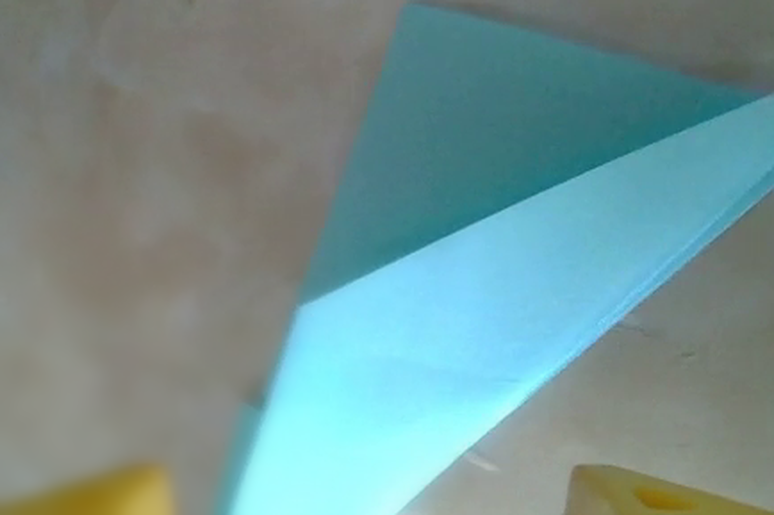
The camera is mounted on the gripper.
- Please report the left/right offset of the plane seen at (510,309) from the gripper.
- right 2.8 cm
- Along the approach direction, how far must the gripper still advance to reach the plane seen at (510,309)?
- roughly 5.0 cm
